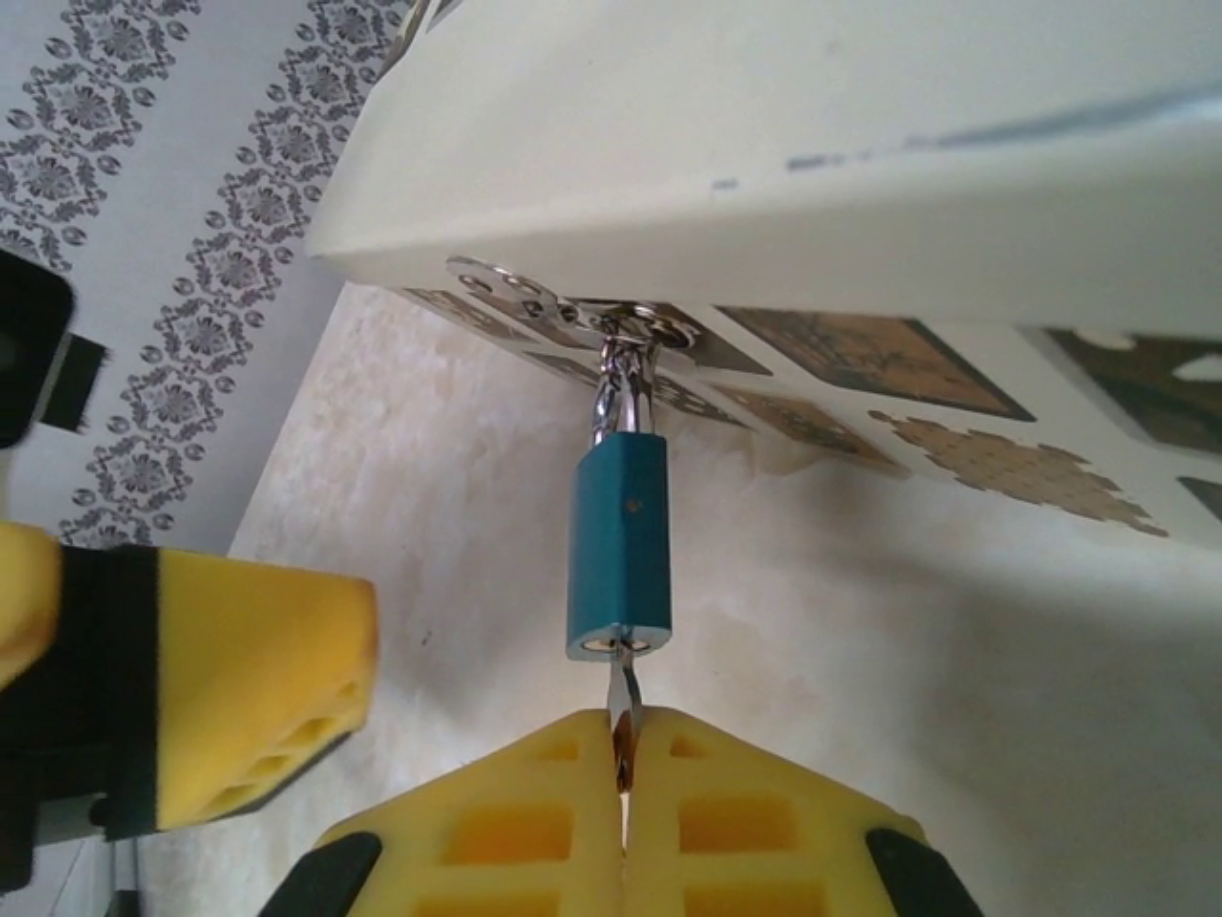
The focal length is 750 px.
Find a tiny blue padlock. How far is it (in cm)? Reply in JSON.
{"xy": [621, 514], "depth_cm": 8.9}
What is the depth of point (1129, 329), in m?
0.048
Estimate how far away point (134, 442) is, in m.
0.580
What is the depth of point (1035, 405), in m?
0.068
